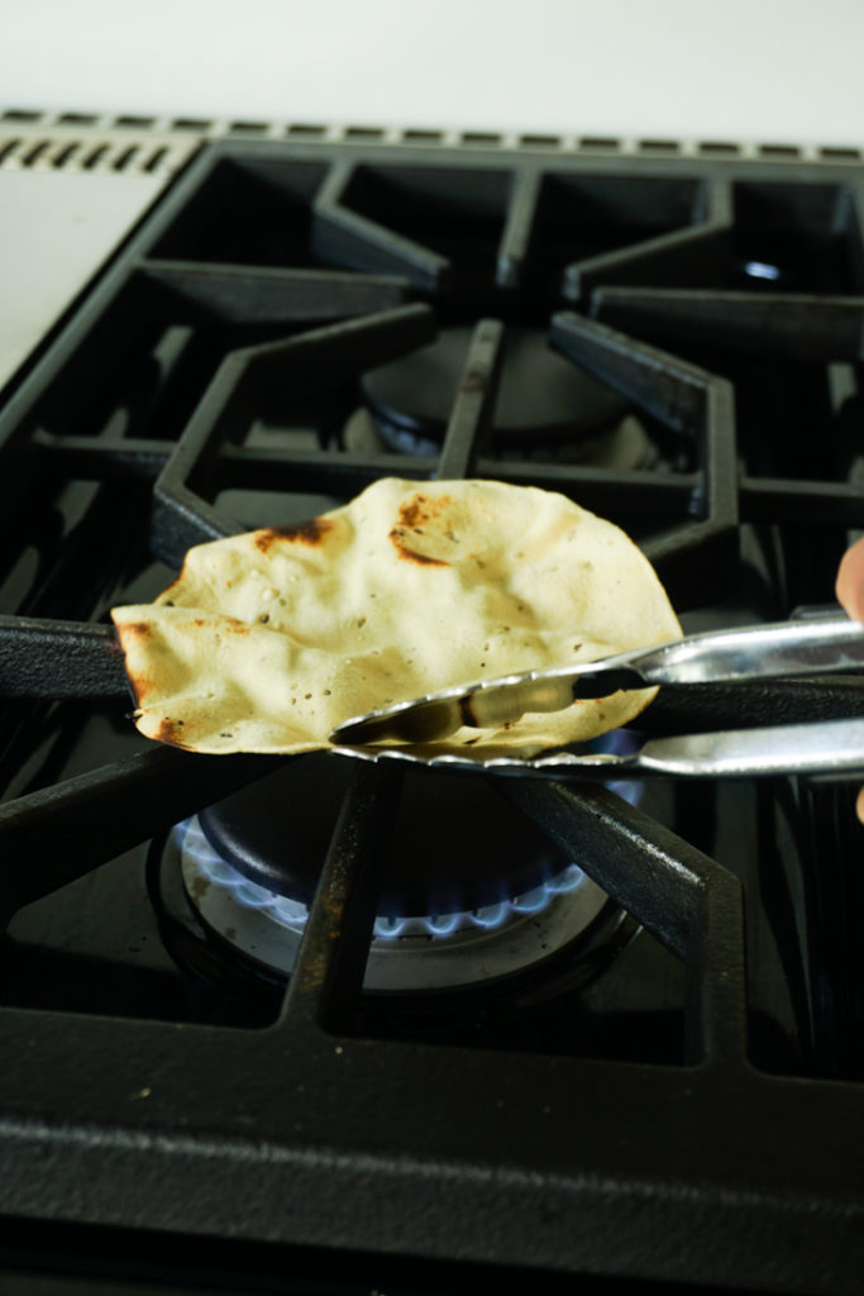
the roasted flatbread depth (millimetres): 542
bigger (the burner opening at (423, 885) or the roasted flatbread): roasted flatbread
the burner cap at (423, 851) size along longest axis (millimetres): 103
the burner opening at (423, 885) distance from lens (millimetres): 492
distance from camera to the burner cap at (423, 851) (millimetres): 500
